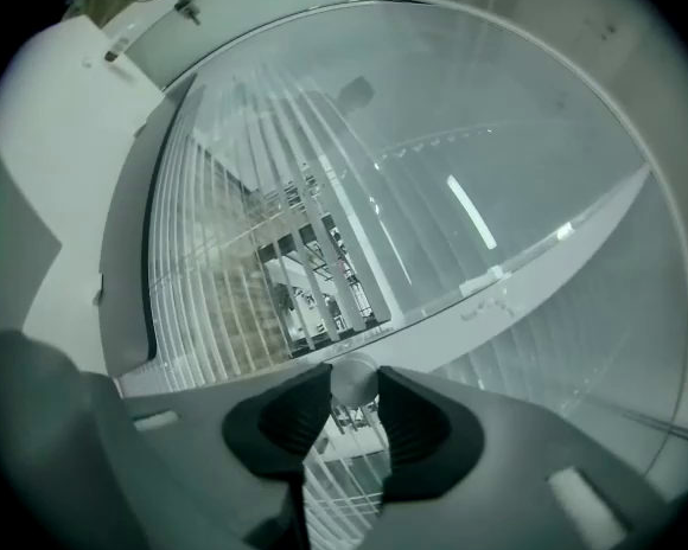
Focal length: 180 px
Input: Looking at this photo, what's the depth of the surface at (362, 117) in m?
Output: 0.178
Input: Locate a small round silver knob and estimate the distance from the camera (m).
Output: (356, 378), 0.099 m
